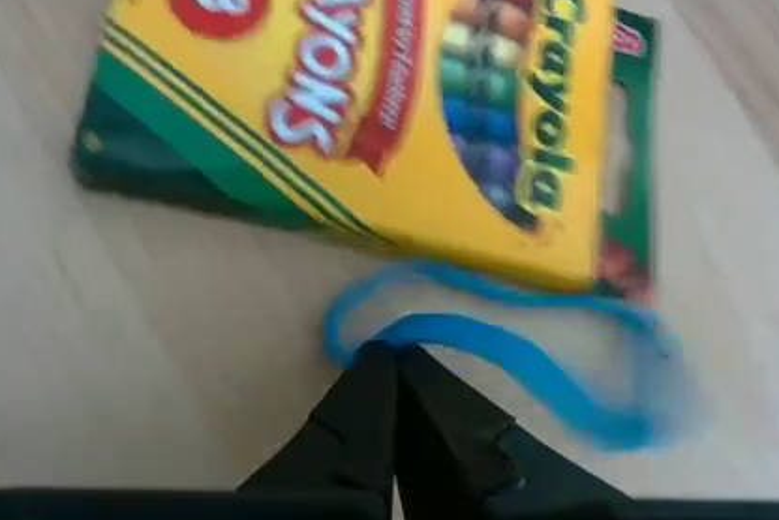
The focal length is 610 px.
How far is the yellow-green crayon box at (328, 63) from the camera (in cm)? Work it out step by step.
Actual span ≈ 9.7 cm
Endpoints: (108, 14), (605, 126)
Span in pixels = √((605 − 108)² + (126 − 14)²) = 509 px
Depth = focal length × actual span ÷ span in pixels = 610 × 9.7 ÷ 509 = 11.6 cm
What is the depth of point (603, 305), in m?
0.125
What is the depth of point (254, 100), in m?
0.107
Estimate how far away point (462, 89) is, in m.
0.116
